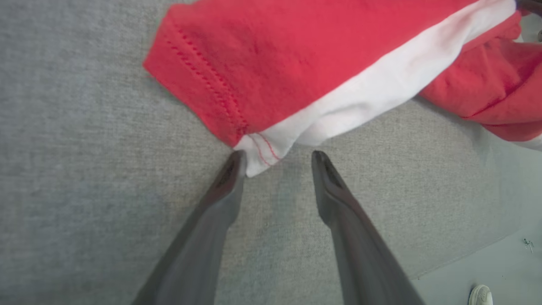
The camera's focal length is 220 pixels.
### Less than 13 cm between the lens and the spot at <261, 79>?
Yes

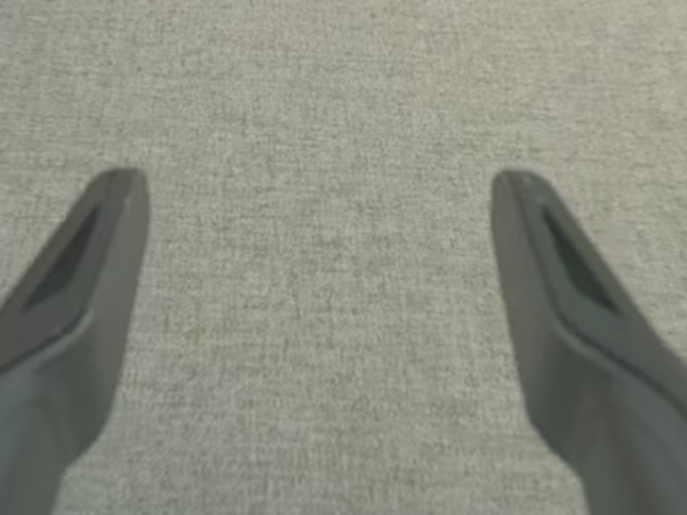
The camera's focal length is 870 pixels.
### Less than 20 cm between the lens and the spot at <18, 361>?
Yes

